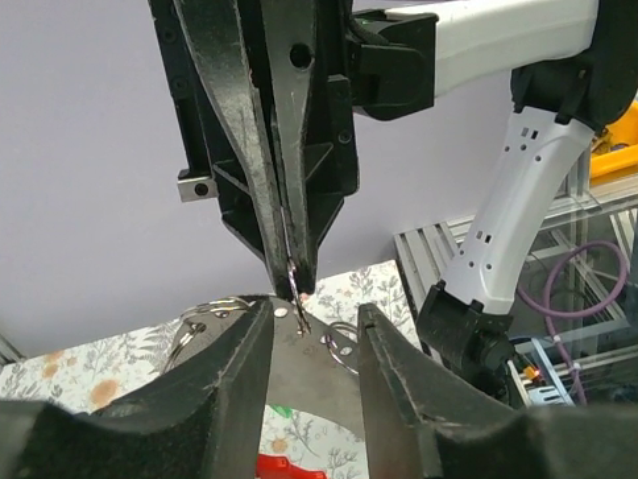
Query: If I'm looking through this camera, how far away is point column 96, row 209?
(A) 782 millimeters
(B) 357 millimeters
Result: A
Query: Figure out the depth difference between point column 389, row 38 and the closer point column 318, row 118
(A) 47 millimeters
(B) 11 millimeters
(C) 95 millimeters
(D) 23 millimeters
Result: C
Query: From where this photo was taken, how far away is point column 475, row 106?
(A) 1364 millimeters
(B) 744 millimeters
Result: B
